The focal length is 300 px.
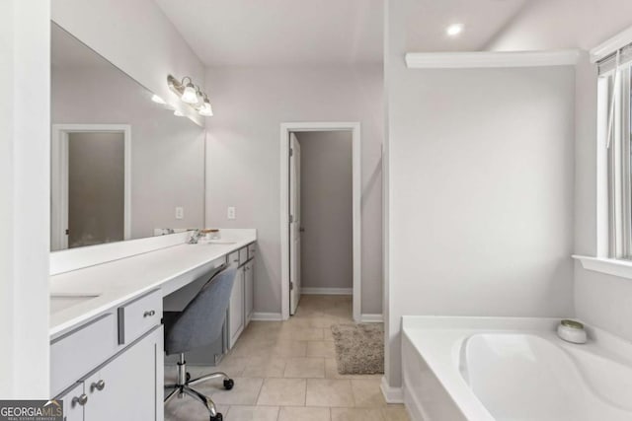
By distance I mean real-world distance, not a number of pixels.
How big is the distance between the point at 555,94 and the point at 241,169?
260 cm

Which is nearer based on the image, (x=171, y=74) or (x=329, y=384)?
(x=329, y=384)

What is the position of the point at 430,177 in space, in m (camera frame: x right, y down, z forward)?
(0.68, -0.19, 1.78)

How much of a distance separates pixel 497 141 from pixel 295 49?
79.4 inches

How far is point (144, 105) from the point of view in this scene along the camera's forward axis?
6.91 ft

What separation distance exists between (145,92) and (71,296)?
158 cm

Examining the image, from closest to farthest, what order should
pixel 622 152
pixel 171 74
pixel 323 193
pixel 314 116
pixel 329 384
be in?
pixel 622 152 < pixel 329 384 < pixel 171 74 < pixel 314 116 < pixel 323 193

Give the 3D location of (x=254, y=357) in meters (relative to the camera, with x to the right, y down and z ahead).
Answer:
(-0.48, 1.14, 2.32)

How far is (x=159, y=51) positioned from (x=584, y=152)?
2.92m

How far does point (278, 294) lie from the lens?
314 centimetres

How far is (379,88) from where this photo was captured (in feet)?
10.2

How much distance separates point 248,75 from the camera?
314cm

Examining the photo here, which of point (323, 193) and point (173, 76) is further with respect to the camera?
point (323, 193)

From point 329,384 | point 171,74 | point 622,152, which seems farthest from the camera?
point 171,74

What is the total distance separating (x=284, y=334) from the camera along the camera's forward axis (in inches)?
109

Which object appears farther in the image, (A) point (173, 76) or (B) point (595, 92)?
(A) point (173, 76)

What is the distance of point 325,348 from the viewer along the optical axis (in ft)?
8.14

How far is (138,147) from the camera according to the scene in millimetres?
2031

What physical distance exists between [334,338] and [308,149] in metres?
2.58

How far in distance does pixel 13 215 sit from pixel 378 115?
9.85 feet

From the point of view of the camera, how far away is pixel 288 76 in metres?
3.13

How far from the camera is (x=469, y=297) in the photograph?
1.77 m

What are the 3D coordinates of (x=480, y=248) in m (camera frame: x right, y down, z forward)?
(0.98, 0.23, 1.77)
